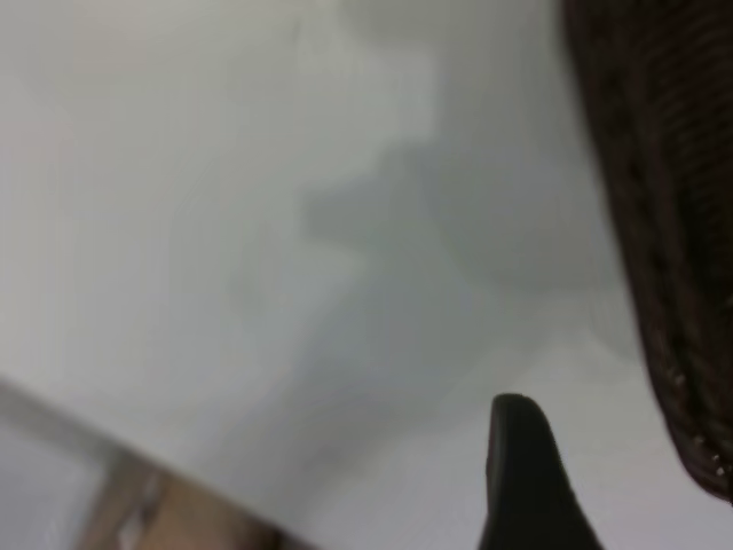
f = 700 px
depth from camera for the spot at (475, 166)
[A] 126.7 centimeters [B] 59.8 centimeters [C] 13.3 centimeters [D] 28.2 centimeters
[D]
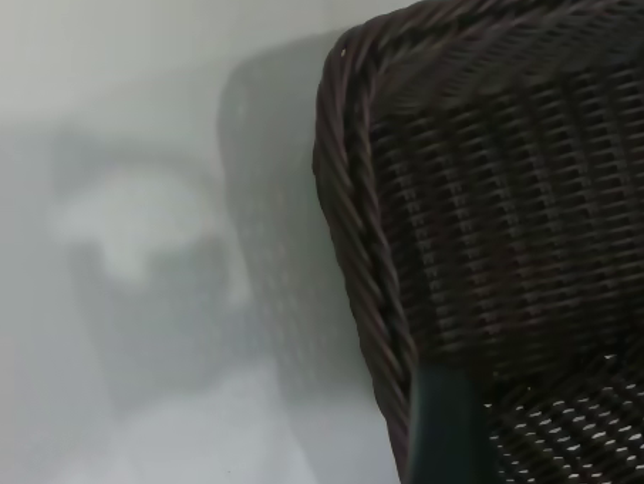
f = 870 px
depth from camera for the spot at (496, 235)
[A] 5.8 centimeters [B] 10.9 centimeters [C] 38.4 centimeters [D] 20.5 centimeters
[C]
